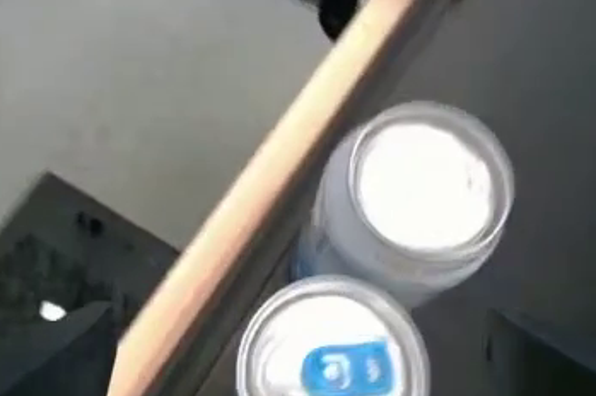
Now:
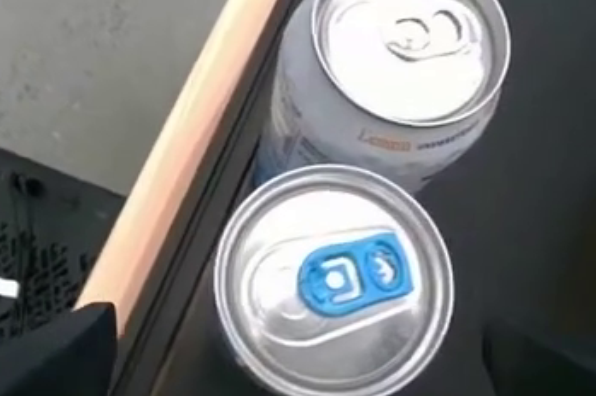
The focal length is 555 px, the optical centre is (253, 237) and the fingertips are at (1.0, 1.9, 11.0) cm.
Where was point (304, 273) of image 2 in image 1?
[309, 363]
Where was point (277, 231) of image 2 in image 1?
[294, 325]
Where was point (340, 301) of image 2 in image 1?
[333, 389]
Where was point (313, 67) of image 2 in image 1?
[345, 196]
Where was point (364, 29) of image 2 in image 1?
[396, 164]
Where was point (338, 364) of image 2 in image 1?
out of view
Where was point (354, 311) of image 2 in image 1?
out of view
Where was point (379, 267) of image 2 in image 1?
[369, 368]
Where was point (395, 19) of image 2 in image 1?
[422, 160]
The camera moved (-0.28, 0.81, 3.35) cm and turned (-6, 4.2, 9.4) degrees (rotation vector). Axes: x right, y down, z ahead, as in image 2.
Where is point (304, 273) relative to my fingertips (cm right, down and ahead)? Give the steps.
In image 1: (309, 363)
Lens distortion: small
With the camera's turn undone = (309, 363) rotated by (6, -4.2, -9.4) degrees = (282, 296)
Shift in y = 296 − 273 = 23 px
Pixels from centre = 296 − 237 = 59 px
Depth = (focal length × move down − pixels from centre × move ahead) / shift = (555 × 0.81 − 59 × 3.35) / 23 = (449.55 − 197.65) / 23 = 251.9 / 23 = 11.0 cm
Right of the camera = (x − centre x) × depth / focal length = (304 − 253) × 11.0 / 555 = 1.0 cm
Down from the camera = (y − centre y) × depth / focal length = (273 − 237) × 11.0 / 555 = 0.7 cm
Offset = (right, down, depth) − fingertips = (1.0, 0.7, 11.0) − (1.0, 1.9, 11.0) = (0.0, -1.2, 0.0) cm
Between the fingers? maybe
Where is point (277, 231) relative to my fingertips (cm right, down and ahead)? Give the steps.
In image 1: (294, 325)
Lens distortion: small
With the camera's turn undone = (294, 325) rotated by (6, -4.2, -9.4) degrees = (262, 262)
Shift in y = 262 − 231 = 31 px
Pixels from centre = 262 − 237 = 25 px
Depth = (focal length × move down − pixels from centre × move ahead) / shift = (555 × 0.81 − 25 × 3.35) / 31 = (449.55 − 83.75) / 31 = 365.8 / 31 = 11.8 cm
Right of the camera = (x − centre x) × depth / focal length = (277 − 253) × 11.8 / 555 = 0.5 cm
Down from the camera = (y − centre y) × depth / focal length = (231 − 237) × 11.8 / 555 = -0.1 cm
Offset = (right, down, depth) − fingertips = (0.5, -0.1, 11.8) − (1.0, 1.9, 11.0) = (-0.5, -2.0, 0.8) cm
Between the fingers? maybe
